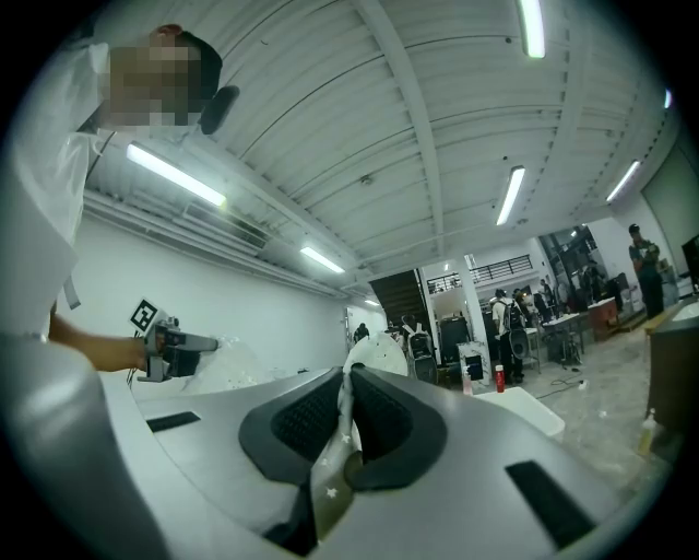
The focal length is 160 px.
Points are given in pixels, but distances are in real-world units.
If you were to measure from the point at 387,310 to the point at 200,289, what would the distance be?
4634mm

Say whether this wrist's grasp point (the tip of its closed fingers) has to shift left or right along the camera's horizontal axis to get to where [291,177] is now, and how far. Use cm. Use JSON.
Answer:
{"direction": "left", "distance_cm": 65.5}

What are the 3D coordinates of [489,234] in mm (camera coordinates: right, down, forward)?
(3107, -1073, 2932)

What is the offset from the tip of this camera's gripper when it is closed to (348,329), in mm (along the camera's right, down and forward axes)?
(-4, 1473, 5187)

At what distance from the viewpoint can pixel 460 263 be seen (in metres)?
3.230

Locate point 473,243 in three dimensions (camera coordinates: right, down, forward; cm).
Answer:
(280.5, -89.9, 317.3)

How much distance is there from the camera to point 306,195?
6.271 ft

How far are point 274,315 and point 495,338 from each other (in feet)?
14.960

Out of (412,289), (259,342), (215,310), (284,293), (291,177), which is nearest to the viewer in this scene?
(291,177)

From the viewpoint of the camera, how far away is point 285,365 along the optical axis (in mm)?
3126

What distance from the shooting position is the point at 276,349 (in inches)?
120.17

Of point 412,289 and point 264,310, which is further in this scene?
point 412,289

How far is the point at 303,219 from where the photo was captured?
81.75 inches

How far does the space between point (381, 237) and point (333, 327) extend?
310.7cm

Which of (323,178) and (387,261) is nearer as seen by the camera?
(323,178)

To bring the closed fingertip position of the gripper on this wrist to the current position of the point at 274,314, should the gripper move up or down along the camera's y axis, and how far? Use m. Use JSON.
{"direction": "down", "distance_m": 0.595}

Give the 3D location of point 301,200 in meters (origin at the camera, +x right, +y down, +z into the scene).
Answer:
(-0.616, -1.075, 1.984)

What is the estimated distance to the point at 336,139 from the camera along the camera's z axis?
4.238 feet

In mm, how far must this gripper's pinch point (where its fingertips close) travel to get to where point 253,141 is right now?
1972

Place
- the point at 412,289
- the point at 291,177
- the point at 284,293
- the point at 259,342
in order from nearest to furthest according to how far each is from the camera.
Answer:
1. the point at 291,177
2. the point at 259,342
3. the point at 284,293
4. the point at 412,289

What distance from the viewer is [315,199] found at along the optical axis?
2003 mm

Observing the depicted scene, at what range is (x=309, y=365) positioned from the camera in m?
3.699

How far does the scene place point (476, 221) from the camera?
2.569 m

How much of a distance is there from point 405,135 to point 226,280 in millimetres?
3262

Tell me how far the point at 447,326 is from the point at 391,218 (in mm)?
2628

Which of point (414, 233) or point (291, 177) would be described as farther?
point (414, 233)

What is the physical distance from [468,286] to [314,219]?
10.618ft
